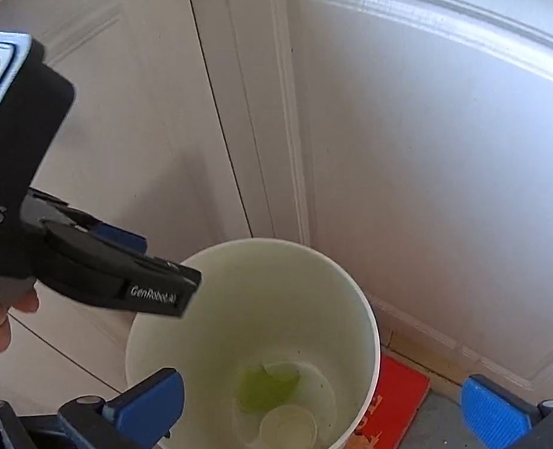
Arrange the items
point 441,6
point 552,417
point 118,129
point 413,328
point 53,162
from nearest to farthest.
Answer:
1. point 552,417
2. point 441,6
3. point 53,162
4. point 118,129
5. point 413,328

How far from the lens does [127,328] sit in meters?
0.638

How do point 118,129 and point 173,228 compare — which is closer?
point 118,129

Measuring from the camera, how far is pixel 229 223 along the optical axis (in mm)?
766

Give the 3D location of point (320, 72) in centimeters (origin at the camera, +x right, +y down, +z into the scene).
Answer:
(4.2, -15.7, 43.4)

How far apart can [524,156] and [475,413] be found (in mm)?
301

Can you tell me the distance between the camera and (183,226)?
65.8cm

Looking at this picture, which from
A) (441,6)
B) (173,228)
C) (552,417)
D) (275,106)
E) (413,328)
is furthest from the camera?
(413,328)

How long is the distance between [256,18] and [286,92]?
0.097 meters

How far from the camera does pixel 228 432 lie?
21.29 inches

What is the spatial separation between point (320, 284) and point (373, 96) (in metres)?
0.203

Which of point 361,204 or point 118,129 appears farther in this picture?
point 361,204

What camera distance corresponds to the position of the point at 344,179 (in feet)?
1.780

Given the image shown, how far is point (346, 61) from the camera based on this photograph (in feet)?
1.319

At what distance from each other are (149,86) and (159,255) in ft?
0.843

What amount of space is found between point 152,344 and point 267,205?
0.340 metres

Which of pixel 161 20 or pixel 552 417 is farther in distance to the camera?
pixel 161 20

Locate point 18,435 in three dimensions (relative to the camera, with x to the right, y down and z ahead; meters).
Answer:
(-0.051, 0.038, 0.067)

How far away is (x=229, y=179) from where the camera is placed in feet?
2.324

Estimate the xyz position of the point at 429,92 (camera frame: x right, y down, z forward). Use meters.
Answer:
(0.133, -0.120, 0.365)

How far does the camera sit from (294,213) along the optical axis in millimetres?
685

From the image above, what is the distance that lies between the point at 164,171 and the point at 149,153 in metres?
0.042

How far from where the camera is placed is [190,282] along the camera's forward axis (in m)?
0.215
